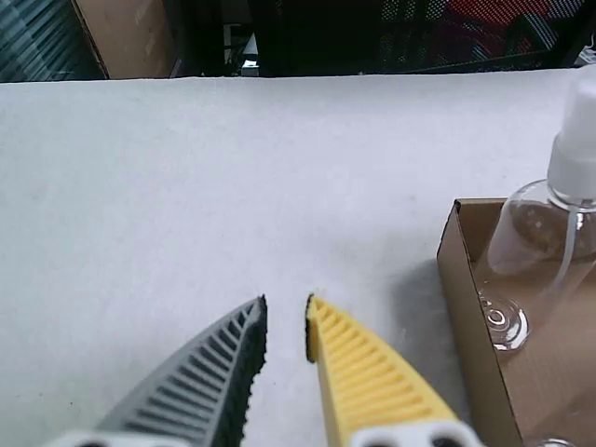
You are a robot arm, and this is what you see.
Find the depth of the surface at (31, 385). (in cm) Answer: Approximately 23.2 centimeters.
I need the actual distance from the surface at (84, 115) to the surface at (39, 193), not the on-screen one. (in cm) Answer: Approximately 10.9 centimeters.
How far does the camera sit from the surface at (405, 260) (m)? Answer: Approximately 0.278 meters.
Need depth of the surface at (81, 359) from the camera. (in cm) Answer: Approximately 24.1 centimeters.
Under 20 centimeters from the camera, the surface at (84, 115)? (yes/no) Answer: No.
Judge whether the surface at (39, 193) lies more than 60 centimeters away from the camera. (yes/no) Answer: No.
